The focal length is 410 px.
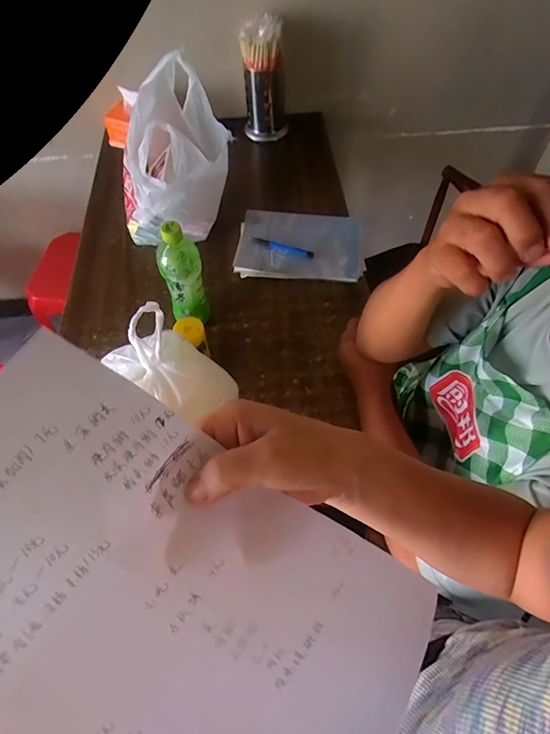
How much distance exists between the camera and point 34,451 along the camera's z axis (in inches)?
7.70

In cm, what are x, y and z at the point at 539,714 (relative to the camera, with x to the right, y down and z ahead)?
(11.6, 15.3, 18.1)

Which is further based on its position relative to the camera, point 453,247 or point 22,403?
point 453,247

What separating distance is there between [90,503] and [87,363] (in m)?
0.071

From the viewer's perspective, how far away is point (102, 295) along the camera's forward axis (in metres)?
0.825

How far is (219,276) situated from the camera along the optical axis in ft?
2.746

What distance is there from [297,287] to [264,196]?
0.329 m

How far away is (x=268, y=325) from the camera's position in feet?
2.533

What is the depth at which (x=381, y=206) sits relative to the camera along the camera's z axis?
1447 mm

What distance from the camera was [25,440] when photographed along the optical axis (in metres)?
0.196

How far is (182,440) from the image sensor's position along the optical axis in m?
0.226

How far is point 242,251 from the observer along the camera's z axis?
0.852 m

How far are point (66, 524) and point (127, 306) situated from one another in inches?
26.51

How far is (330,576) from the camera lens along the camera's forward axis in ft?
0.796

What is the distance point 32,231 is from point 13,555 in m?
1.465

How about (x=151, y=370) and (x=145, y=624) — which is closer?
(x=145, y=624)

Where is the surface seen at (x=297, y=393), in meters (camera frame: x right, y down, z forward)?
(0.039, 0.046, 0.710)

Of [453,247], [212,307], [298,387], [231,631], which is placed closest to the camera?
[231,631]

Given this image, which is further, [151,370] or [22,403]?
[151,370]

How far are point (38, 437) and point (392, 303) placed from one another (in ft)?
1.285

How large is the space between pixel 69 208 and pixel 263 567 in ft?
4.608

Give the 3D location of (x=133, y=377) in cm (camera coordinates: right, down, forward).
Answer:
(-18.3, 1.4, 53.6)

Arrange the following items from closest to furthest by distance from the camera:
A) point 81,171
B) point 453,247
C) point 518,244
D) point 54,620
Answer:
1. point 54,620
2. point 518,244
3. point 453,247
4. point 81,171
